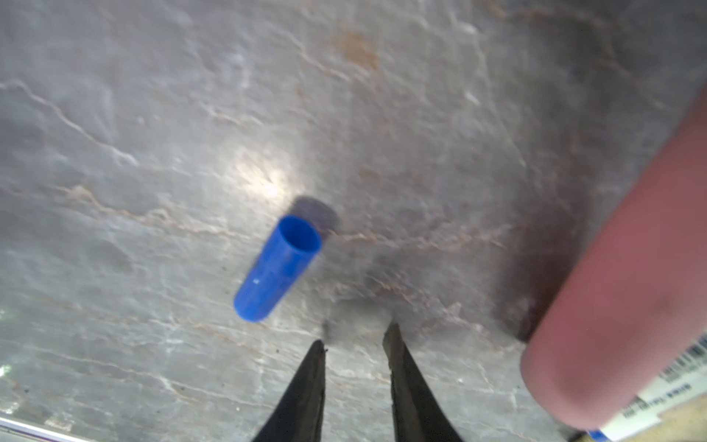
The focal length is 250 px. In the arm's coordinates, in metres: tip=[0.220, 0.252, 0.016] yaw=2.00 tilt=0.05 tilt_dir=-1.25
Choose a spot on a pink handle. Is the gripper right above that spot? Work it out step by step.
Pink handle: pixel (627, 291)
Spot straight below the gripper: (355, 341)
Offset right in the image ≈ 0.061 m
Offset up in the image ≈ 0.048 m
Image right, in the arm's axes = (cos(yaw), sin(yaw)) = (cos(2.00), sin(2.00)) = (-0.416, 0.909)
Image up, in the arm's axes = (-sin(yaw), cos(yaw)) = (-0.909, -0.416)
Move = offset right × image right + offset up × image up = 0.061 × (-0.416, 0.909) + 0.048 × (-0.909, -0.416) = (-0.069, 0.035) m
Goal = tip + move = (0.220, 0.252) + (-0.069, 0.035) = (0.151, 0.287) m
Distance to move = √((-0.069)² + 0.035²) = 0.077 m
Lined up (within 0.02 m)? 0.077 ≥ 0.02, so no
